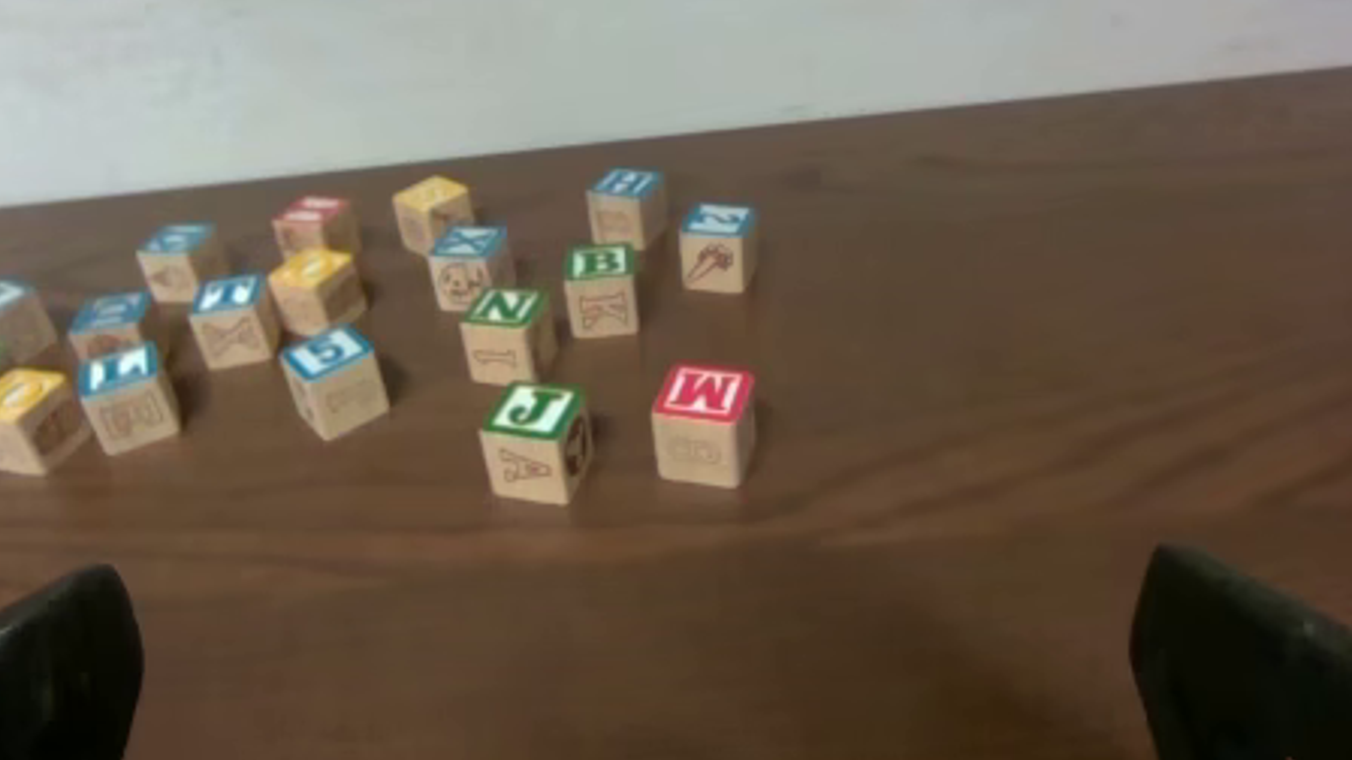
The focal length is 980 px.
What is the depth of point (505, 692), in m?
0.282
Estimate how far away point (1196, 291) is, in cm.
40.9
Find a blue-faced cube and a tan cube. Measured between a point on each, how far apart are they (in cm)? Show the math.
Blue-faced cube: at (336, 384), depth ≈ 38.0 cm
Tan cube: at (28, 417), depth ≈ 37.9 cm
Gap across the image ≈ 12.1 cm
Depth gap = 38.0 − 37.9 = 0.1 cm
Total distance = √(gap across the image² + depth gap²) = √(12.1² + 0.1²) = 12.1 cm
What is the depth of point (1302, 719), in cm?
7.2
